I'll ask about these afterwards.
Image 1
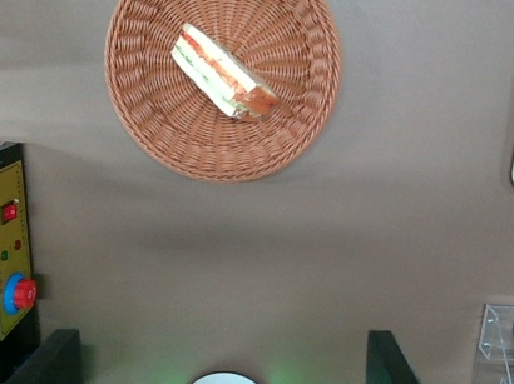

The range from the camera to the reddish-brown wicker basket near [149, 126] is 65 centimeters.
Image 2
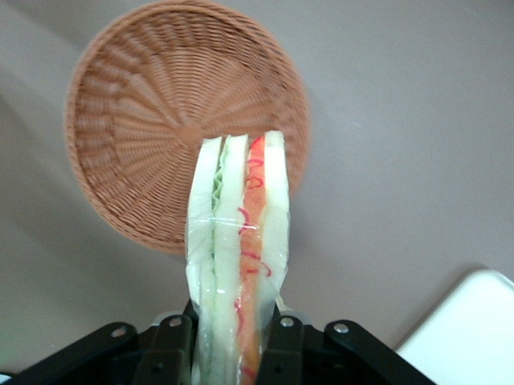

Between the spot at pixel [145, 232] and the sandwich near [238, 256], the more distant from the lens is the spot at pixel [145, 232].
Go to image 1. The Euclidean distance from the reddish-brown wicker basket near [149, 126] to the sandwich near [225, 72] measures 15 centimeters.
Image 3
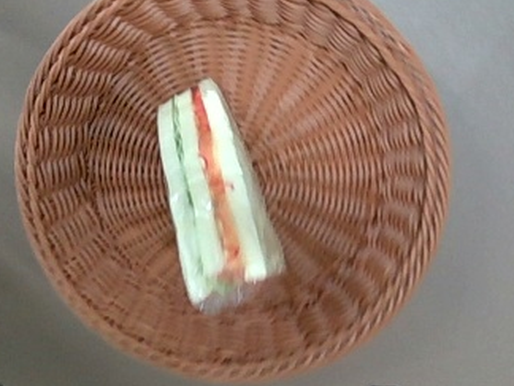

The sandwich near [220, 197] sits 38 centimeters from the camera.
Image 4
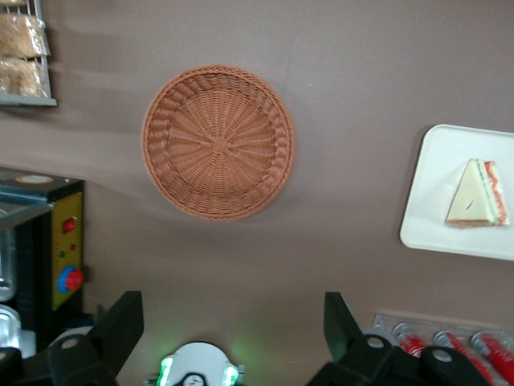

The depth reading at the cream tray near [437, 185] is 65 centimeters.
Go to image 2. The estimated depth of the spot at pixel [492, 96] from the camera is 38 centimeters.
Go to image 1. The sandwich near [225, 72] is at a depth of 55 centimeters.
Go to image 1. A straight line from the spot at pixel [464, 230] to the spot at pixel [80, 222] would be 57 centimeters long.
